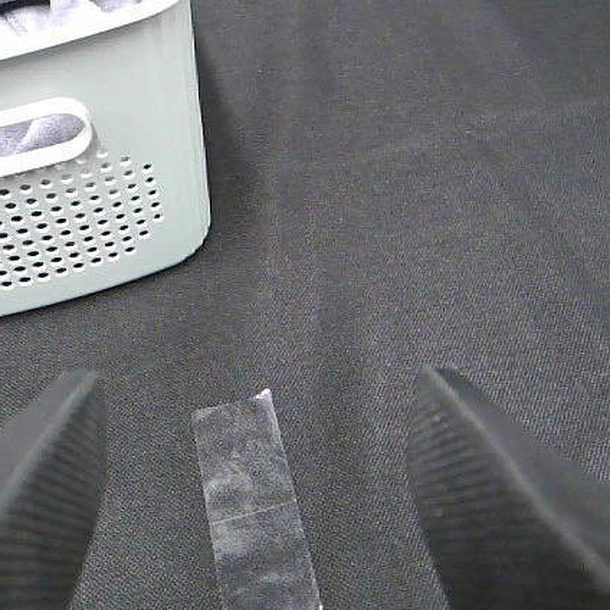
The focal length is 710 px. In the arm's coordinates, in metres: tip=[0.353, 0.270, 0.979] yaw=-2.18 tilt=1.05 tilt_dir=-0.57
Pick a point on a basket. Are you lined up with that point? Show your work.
Basket: at (15, 229)
Where the gripper would land if lowered vertically: below the image
Offset right in the image ≈ -0.131 m
Offset up in the image ≈ 0.184 m
Image right, in the arm's axes = (cos(yaw), sin(yaw)) = (cos(-2.18), sin(-2.18)) = (-0.572, -0.820)
Image up, in the arm's axes = (-sin(yaw), cos(yaw)) = (0.820, -0.572)
Move = offset right × image right + offset up × image up = -0.131 × (-0.572, -0.820) + 0.184 × (0.820, -0.572) = (0.226, 0.002) m
Target = tip + move = (0.353, 0.270) + (0.226, 0.002) = (0.579, 0.272) m
Length of the move = √(0.226² + 0.002²) = 0.226 m
Lined up (within 0.02 m)? 0.226 ≥ 0.02, so no
